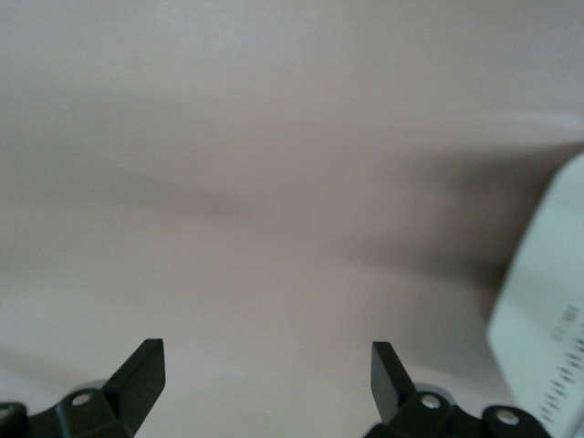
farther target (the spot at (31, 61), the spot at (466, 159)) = the spot at (31, 61)
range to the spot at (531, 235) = 33 centimetres
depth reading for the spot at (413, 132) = 34 centimetres
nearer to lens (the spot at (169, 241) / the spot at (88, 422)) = the spot at (88, 422)
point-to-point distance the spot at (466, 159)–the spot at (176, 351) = 46 centimetres
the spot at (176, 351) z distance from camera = 52 centimetres
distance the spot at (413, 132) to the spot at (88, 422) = 33 centimetres
